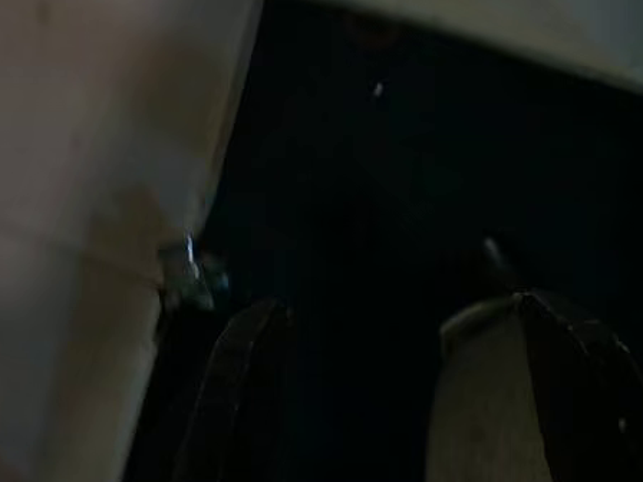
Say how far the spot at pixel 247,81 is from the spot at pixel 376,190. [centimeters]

16.5

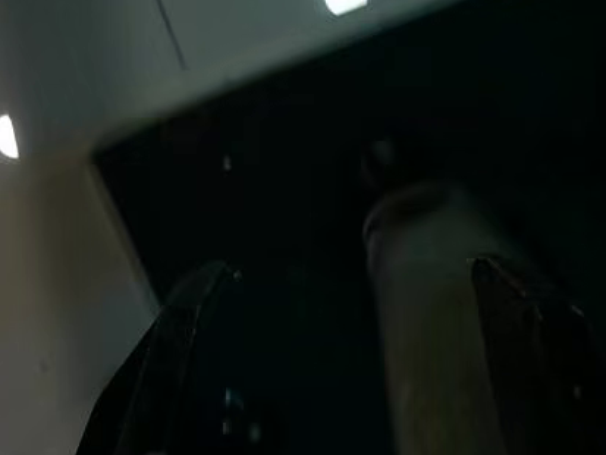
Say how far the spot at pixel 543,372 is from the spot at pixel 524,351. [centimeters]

0.6

